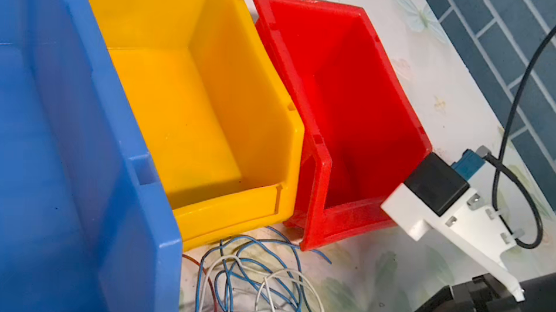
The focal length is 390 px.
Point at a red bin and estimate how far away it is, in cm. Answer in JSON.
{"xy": [365, 143], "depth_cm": 35.8}
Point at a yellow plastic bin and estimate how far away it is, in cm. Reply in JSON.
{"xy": [209, 96], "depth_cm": 32.4}
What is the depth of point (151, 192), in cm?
15.5
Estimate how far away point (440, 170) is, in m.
0.224
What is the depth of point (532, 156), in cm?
58.4
